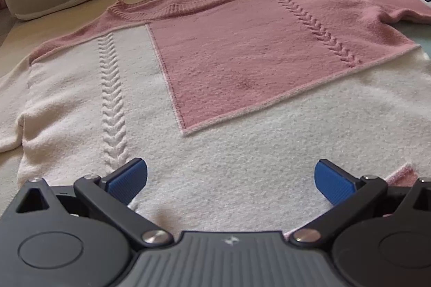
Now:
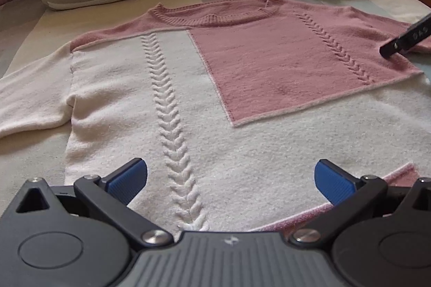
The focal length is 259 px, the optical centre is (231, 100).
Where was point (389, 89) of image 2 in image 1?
[379, 70]
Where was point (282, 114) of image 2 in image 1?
[242, 115]
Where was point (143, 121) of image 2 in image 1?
[89, 137]
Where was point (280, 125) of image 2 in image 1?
[240, 129]
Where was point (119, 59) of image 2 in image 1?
[73, 68]
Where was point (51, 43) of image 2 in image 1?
[15, 57]
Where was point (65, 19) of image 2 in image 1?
[31, 29]
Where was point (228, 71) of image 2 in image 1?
[183, 67]
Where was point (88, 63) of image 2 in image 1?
[43, 75]
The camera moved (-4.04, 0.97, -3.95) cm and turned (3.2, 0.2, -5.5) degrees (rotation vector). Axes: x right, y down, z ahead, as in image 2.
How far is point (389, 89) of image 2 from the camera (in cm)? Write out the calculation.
Same point in image 1: (379, 70)
Lens distortion: too large to triangulate
Estimated depth ≈ 27.0 cm
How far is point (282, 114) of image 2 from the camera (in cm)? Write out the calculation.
Same point in image 1: (242, 115)
Lens distortion: small
With the camera's turn undone = (242, 115) rotated by (-3.2, -0.2, 5.5) degrees = (239, 131)
Disparity in x = 239 - 282 = -43 px
Pixels from centre = 239 - 231 = 8 px
Depth = (focal length * move right - pixels from centre * move ahead) / disparity = (259 * (-4.04) - 8 * (-3.95)) / (-43) = (-1046.36 - (-31.6)) / (-43) = -1014.76 / (-43) = 23.6 cm
